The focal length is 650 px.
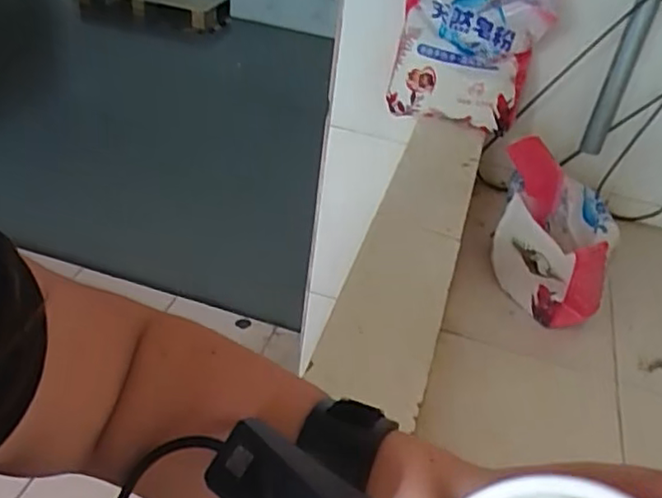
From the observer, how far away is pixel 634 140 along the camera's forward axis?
3.367 ft

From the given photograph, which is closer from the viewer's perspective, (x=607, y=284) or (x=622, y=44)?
(x=607, y=284)

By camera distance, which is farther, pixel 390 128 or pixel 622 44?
pixel 390 128

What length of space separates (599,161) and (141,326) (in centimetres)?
94.2

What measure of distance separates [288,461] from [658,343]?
738 millimetres

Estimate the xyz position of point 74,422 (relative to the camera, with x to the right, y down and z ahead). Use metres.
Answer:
(-0.119, 0.080, 0.298)

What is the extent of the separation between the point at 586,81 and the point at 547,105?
2.59 inches

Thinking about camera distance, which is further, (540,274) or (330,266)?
(330,266)

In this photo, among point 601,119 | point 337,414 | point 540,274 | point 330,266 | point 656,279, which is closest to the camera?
point 337,414

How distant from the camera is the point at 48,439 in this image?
29.8 cm

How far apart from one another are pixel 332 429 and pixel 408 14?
79.5cm

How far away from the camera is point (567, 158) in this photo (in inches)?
42.29

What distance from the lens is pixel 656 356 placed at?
83.5 centimetres

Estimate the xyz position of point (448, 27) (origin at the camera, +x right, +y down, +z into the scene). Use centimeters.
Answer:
(17.2, -32.3, 94.3)

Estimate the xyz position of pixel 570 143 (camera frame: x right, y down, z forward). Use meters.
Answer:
(0.391, -0.172, 1.054)

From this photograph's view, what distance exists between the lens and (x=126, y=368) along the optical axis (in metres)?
0.301

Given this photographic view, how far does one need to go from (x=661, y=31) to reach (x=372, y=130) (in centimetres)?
45.8

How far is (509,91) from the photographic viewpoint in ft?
3.071

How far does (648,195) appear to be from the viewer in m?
1.074

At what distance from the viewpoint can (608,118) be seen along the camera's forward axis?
3.331 feet

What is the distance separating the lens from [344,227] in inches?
54.21

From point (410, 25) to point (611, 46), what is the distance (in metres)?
0.292

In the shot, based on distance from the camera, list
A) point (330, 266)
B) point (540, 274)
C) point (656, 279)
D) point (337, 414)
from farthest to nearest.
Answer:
point (330, 266) > point (656, 279) > point (540, 274) > point (337, 414)
